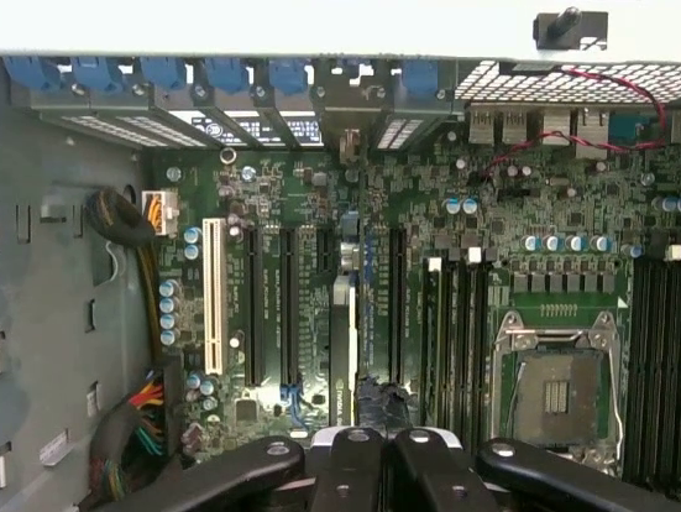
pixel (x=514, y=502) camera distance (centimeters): 9
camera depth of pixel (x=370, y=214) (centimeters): 28
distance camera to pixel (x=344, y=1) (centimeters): 12
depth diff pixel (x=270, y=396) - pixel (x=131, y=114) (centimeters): 11
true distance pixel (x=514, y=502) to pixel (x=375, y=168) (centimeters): 21
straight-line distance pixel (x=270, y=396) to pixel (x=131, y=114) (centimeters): 18
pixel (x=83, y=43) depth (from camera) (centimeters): 12
